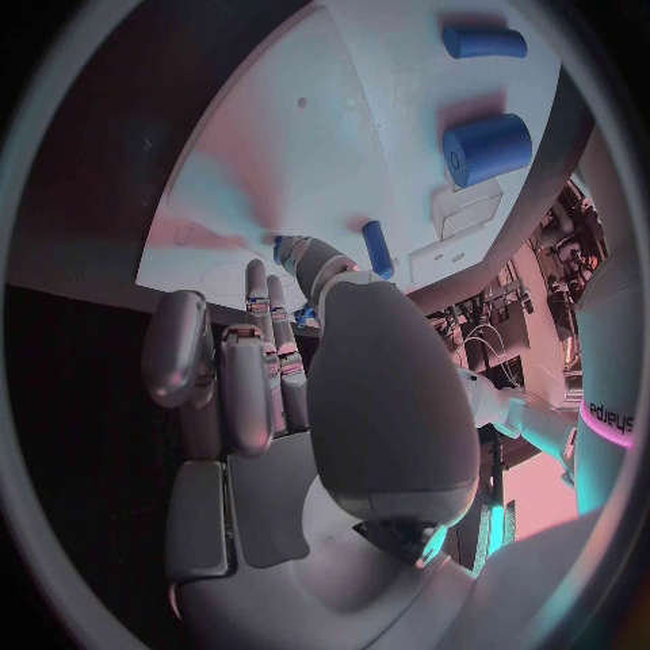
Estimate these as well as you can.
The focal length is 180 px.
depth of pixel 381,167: 102 millimeters
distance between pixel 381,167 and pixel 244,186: 89 millimeters
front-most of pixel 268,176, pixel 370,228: pixel 268,176
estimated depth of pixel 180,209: 84 millimeters
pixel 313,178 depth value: 102 millimeters
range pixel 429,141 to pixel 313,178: 82 millimeters
